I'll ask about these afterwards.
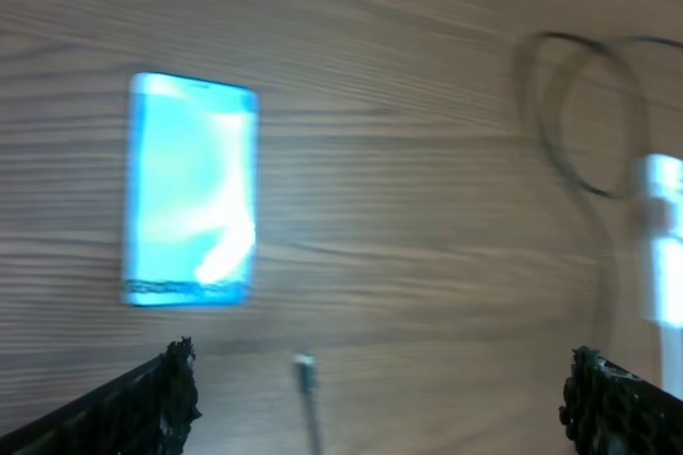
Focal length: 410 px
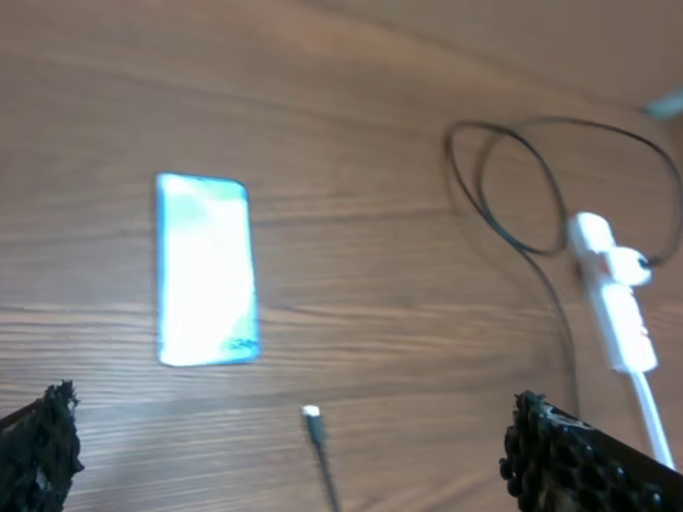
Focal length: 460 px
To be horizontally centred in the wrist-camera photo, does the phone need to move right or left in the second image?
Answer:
right
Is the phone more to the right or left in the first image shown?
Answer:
left
